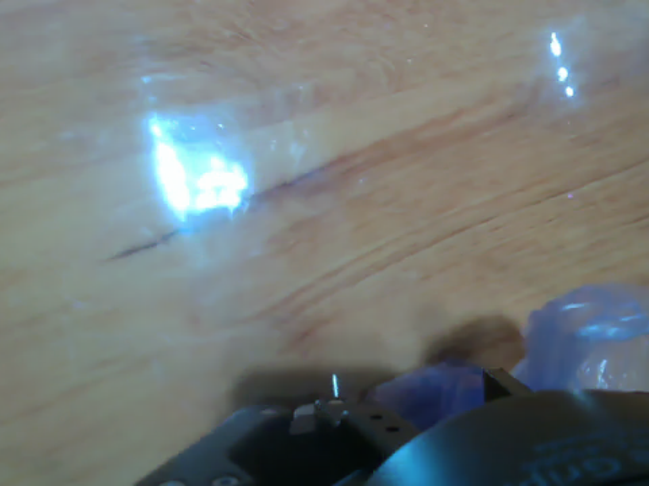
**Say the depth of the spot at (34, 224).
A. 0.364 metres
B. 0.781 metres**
A

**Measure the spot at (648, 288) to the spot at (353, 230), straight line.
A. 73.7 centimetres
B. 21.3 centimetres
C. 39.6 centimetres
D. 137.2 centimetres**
B

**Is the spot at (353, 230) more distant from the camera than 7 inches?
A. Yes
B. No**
A

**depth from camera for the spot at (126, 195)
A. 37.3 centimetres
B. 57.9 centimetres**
A

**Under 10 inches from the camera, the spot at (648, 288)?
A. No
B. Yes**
A

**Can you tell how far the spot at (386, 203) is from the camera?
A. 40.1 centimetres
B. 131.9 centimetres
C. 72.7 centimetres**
A

